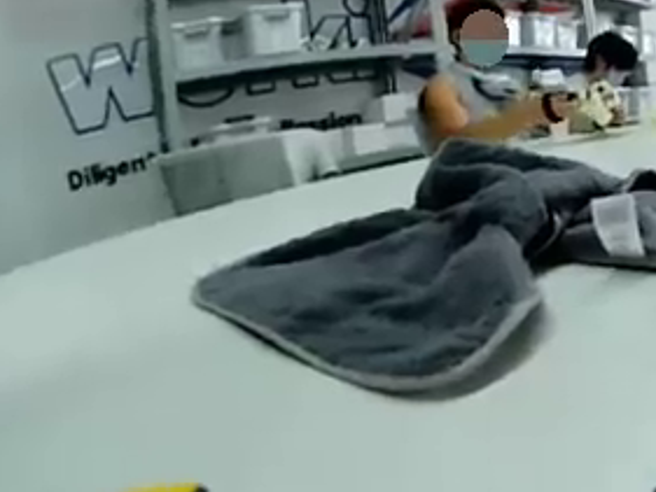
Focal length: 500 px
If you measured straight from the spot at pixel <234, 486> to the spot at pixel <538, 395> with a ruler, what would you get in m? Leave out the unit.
0.137
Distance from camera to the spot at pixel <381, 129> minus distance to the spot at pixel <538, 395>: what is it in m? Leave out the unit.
2.370
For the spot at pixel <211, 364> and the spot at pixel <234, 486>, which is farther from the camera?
spot at pixel <211, 364>
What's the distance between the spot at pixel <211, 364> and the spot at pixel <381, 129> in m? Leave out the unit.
2.392
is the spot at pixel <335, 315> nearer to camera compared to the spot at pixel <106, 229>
Yes.
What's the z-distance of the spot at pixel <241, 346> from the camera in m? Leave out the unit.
0.322
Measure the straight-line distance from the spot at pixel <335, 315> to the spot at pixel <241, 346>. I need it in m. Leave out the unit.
0.068
